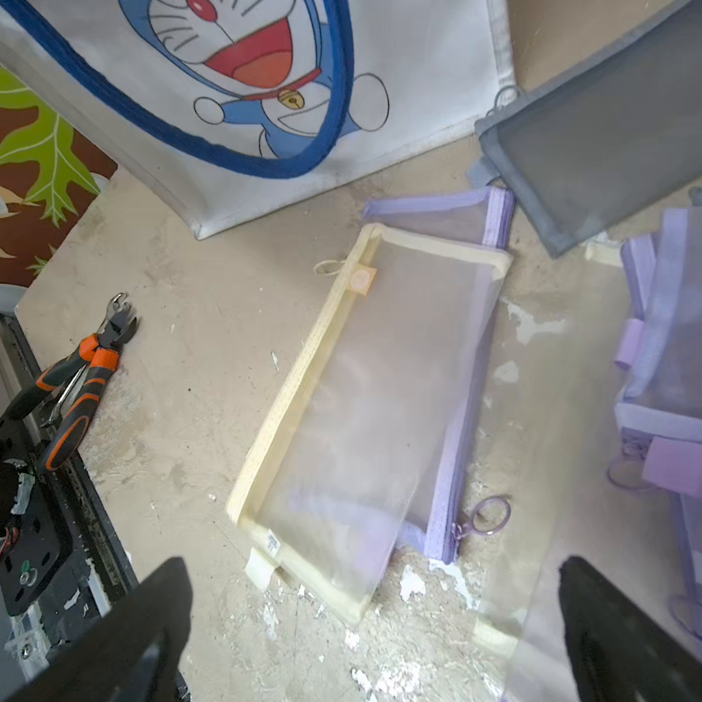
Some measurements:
Along the image's horizontal axis, which side of the pliers seen at x=99, y=348 do the jaws fall on?
1: left
2: right
-> 2
From the camera's view, does the canvas bag seen at x=218, y=92 sit to the right or to the left of the purple pouch seen at x=470, y=215?
1: right
2: left
-> 2
With respect to the image's vertical axis, is the canvas bag seen at x=218, y=92 displaced down or up from the pliers seen at x=99, y=348?
1: up
2: down
-> 1
Should the gripper move up or down in the image if it needs to get away from the purple pouch seen at x=470, y=215?
1: down
2: up
-> 1
If the gripper moves 10 cm straight forward, do its fingertips undershoot the position level with the pliers seen at x=99, y=348?
1: Yes
2: No
-> 1
gripper goes 17 cm forward, fingertips short of the purple pouch seen at x=470, y=215?
1: Yes
2: No
-> 1
